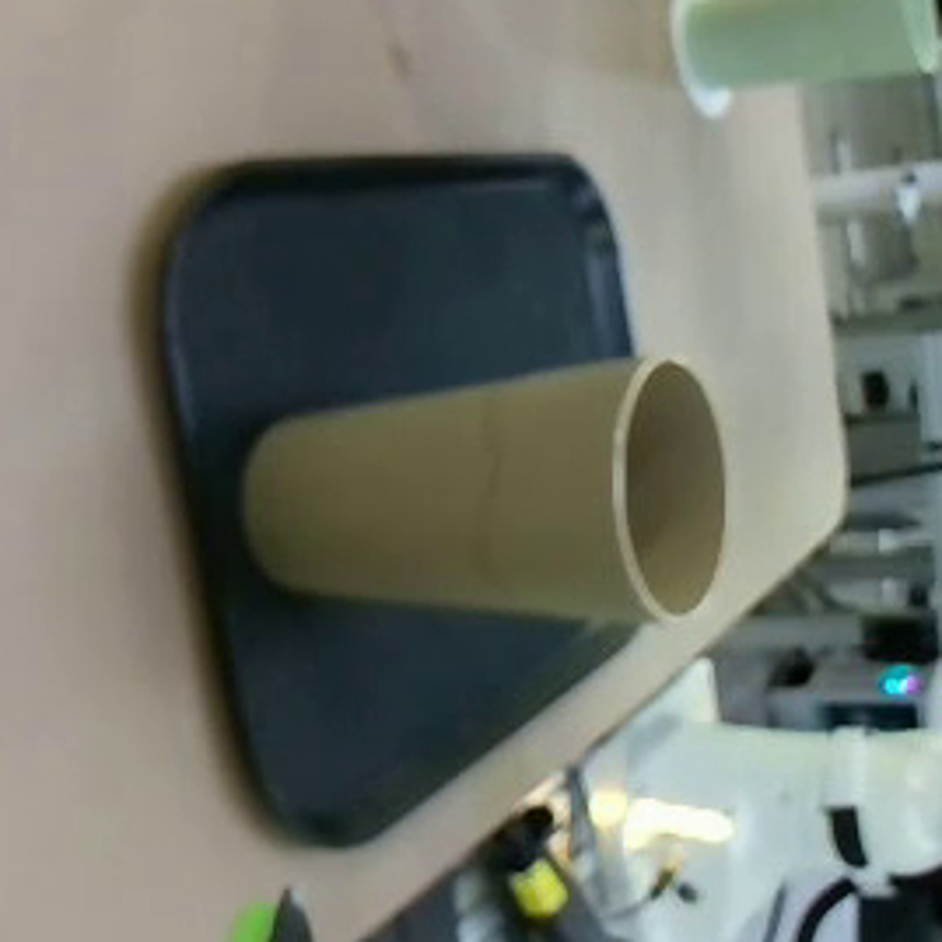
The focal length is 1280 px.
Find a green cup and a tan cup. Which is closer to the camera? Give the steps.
Green cup: at (838, 19), depth ≈ 77.1 cm
Tan cup: at (551, 492), depth ≈ 37.2 cm
Comparison: 37.2 < 77.1
Closer to the camera: tan cup
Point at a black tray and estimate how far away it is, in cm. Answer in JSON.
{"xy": [327, 281], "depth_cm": 50.0}
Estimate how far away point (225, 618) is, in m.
0.43
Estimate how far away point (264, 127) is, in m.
0.47
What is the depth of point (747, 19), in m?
0.81
